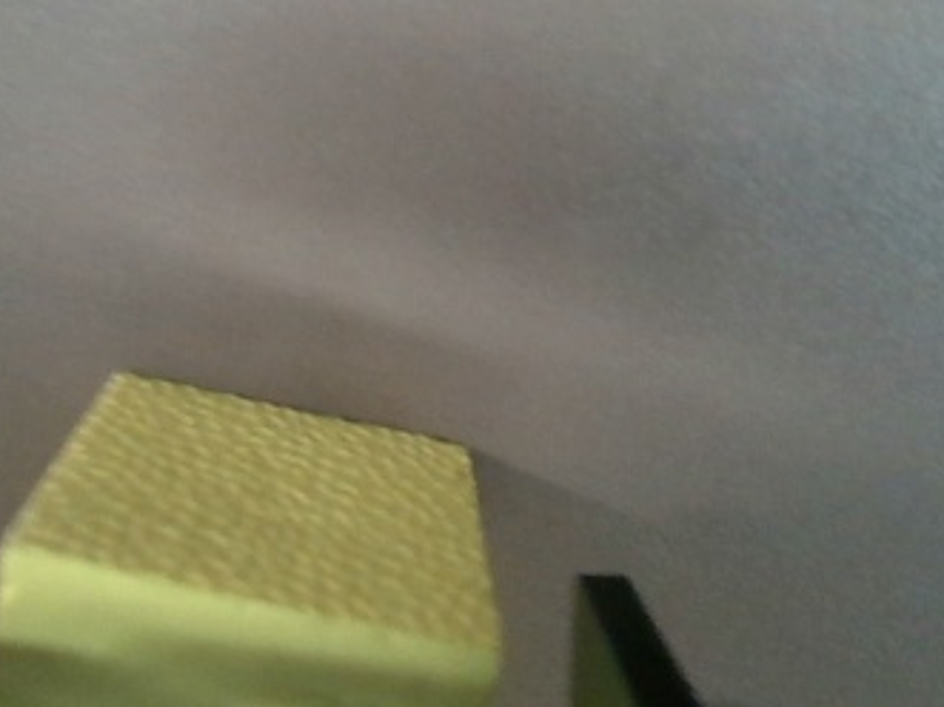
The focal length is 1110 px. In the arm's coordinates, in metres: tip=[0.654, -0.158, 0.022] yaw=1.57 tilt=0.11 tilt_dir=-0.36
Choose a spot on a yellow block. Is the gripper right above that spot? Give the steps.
Yellow block: pixel (243, 625)
Spot straight below the gripper: (261, 635)
Error right in the picture ~ 0.002 m
Error up in the picture ~ 0.022 m
Picture right, in the arm's axes = (cos(yaw), sin(yaw)) = (cos(1.57), sin(1.57)) = (0.001, 1.000)
Picture up, in the arm's axes = (-sin(yaw), cos(yaw)) = (-1.000, 0.001)
Move = error right * picture right + error up * picture up = 0.002 * (0.001, 1.000) + 0.022 * (-1.000, 0.001) = (-0.022, 0.002) m
New position = tip + move = (0.654, -0.158) + (-0.022, 0.002) = (0.632, -0.156) m
Distance to move = sqrt((-0.022)**2 + 0.002**2) = 0.022 m
Lined up (within 0.02 m)? 0.022 >= 0.02, so no
